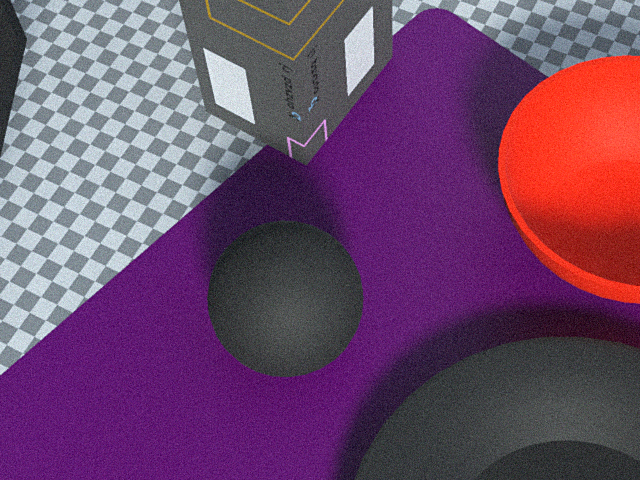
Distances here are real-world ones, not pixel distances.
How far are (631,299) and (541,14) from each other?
193mm

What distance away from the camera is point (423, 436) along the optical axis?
48.0cm

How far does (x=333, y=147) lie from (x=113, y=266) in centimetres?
12.2

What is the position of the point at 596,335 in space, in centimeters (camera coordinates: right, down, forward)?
(12.3, 4.3, 51.5)

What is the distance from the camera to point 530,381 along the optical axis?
490 millimetres

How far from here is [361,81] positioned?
0.58 m

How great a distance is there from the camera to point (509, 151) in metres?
0.52

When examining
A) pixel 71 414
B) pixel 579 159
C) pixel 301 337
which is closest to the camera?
pixel 301 337

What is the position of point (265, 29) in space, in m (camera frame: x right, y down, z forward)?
(-0.023, -0.089, 0.490)

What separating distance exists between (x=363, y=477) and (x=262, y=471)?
4.9cm

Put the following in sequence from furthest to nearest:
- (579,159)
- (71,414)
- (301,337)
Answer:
(579,159), (71,414), (301,337)

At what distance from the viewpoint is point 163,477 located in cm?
49.3

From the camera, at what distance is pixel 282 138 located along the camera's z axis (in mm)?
560

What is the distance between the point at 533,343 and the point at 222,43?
0.19 m

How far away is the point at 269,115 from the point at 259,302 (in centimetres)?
12.1

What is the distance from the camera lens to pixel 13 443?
1.657ft

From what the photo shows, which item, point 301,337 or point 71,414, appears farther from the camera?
point 71,414

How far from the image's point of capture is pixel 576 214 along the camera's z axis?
54.1cm

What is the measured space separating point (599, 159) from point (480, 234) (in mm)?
69

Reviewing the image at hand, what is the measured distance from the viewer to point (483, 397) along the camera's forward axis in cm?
48.8

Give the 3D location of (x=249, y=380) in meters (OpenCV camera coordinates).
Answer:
(-0.031, 0.062, 0.513)

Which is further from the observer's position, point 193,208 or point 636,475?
point 193,208
